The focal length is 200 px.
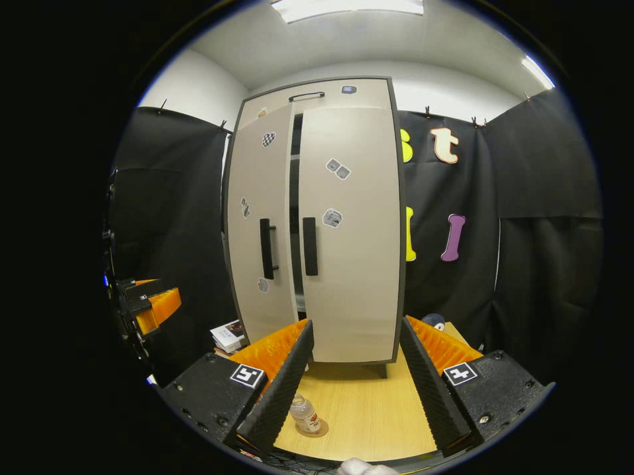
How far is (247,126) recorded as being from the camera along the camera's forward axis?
546 mm

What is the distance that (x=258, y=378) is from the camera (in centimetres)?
6.2

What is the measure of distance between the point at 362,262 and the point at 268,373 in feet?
1.362

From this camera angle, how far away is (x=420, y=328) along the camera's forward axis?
0.109m

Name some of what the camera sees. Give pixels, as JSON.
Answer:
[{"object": "table", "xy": [357, 402]}, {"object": "round coaster", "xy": [319, 433]}, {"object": "small clear bottle", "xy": [303, 412]}]

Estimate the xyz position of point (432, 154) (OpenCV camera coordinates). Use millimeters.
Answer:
(594, -537, 860)

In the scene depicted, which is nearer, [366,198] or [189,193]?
[366,198]

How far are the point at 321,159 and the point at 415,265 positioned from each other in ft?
2.574

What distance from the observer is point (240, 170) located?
0.558m

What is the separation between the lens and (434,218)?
894mm

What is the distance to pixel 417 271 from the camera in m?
0.941

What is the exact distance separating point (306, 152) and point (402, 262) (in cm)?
40.4

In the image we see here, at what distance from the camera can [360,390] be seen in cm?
42.9

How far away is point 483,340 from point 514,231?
0.861 m

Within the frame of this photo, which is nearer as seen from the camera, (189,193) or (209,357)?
(209,357)

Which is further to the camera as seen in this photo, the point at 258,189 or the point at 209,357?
the point at 258,189

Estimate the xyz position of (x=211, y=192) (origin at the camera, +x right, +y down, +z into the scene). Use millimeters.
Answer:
(-670, -328, 1072)

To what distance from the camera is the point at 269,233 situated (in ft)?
1.656
